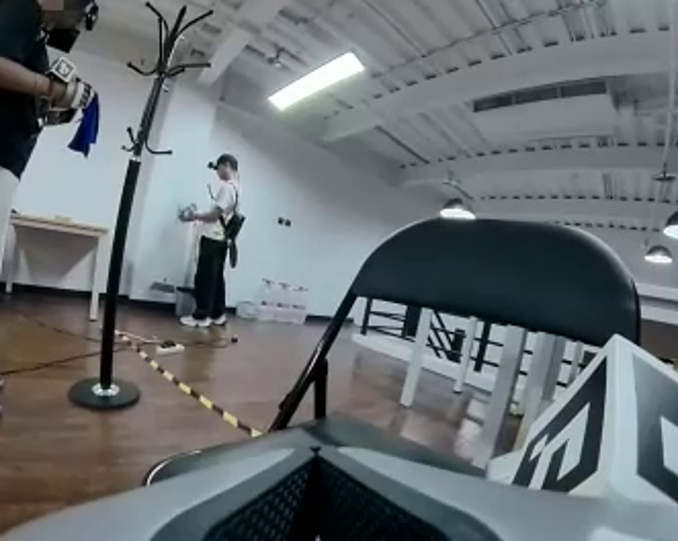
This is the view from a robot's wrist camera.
pixel [287, 97] observed depth - 2.91 meters
farthest of pixel [240, 253] and pixel [396, 173] - pixel [396, 173]
pixel [121, 240] range from camera - 1.05 meters
pixel [248, 171] or pixel [549, 91] nearer camera - pixel [549, 91]
d(pixel [549, 91], pixel [121, 240]) - 3.75 meters
pixel [455, 160] depth - 4.73 meters
